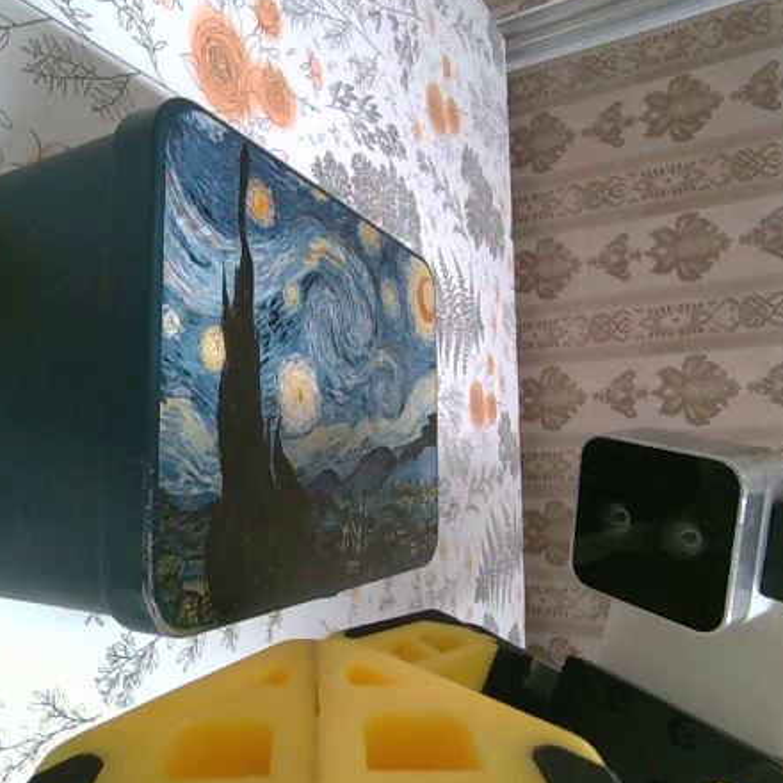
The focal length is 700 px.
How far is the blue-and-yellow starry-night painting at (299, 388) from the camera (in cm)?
20.9
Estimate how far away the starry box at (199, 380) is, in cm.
16.9
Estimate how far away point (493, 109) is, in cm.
67.7
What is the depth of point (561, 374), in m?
0.727
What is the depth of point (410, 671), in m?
0.080
